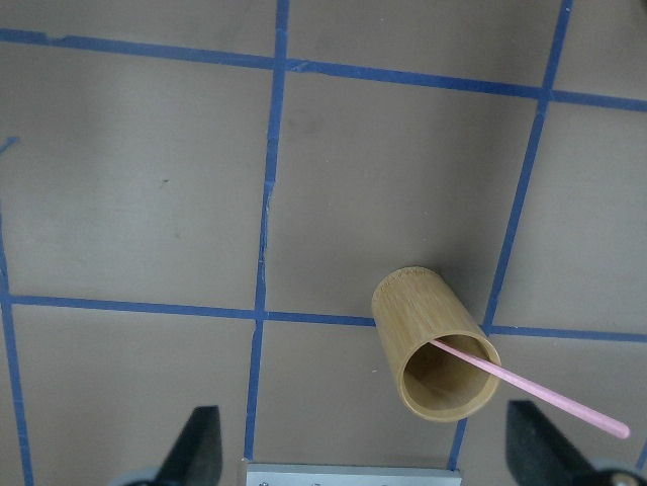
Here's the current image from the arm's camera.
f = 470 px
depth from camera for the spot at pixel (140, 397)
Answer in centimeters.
49.2
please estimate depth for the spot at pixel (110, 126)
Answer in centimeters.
40.2
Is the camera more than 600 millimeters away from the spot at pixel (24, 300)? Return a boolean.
False
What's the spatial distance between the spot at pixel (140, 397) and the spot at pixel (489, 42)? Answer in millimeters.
484
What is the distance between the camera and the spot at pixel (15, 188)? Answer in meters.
0.414
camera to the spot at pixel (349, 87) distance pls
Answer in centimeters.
40.3
